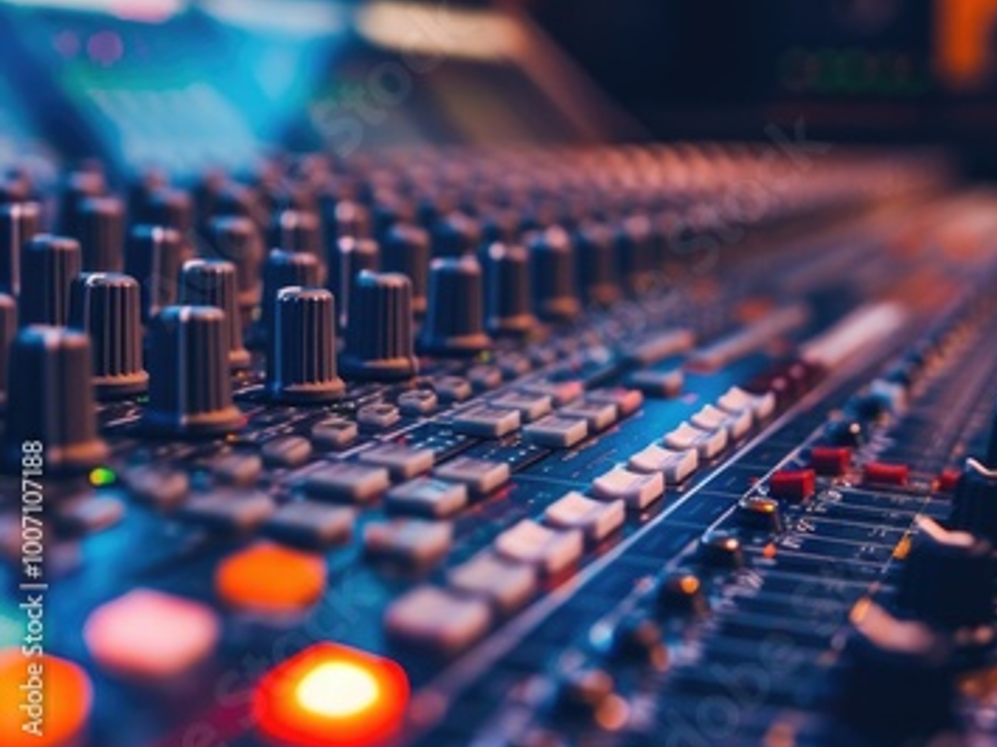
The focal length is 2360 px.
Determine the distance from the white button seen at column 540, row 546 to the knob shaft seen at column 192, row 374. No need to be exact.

0.05m

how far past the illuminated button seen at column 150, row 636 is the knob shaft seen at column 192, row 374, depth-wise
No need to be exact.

0.06m

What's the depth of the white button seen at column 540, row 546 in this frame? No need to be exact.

0.25m

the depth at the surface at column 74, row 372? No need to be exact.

0.26m

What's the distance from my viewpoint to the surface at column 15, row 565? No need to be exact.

0.23m

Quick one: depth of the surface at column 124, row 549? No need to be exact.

0.24m

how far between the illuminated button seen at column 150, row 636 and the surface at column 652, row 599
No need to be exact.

0.06m

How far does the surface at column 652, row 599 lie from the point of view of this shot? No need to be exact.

0.25m

